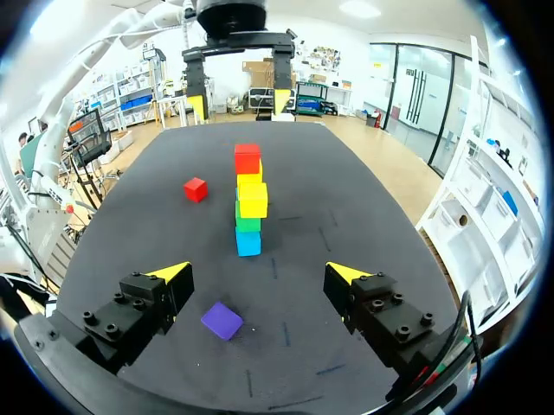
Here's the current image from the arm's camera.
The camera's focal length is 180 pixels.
Hey, quick one: is the purple cube at (x=220, y=319) or the red cube at (x=195, y=188) the smaller object in real life?
the purple cube

Tell me whether the purple cube at (x=220, y=319) needs to go down or up in the image to reach the red cube at (x=195, y=188).
up

Imagine the robot picked up the yellow cube at (x=253, y=194) and placed it at the red cube at (x=195, y=188). Would it have moved the object closer to the camera or farther from the camera?
farther

In camera-relative terms, what left/right, up/down and forward/back movement carries the purple cube at (x=220, y=319) to the position of the yellow cube at (x=253, y=194)?
31 mm to the right, then 124 mm up, then 52 mm forward

Would the yellow cube at (x=253, y=194) be too wide to fit between fingers spread 49 mm apart?
no

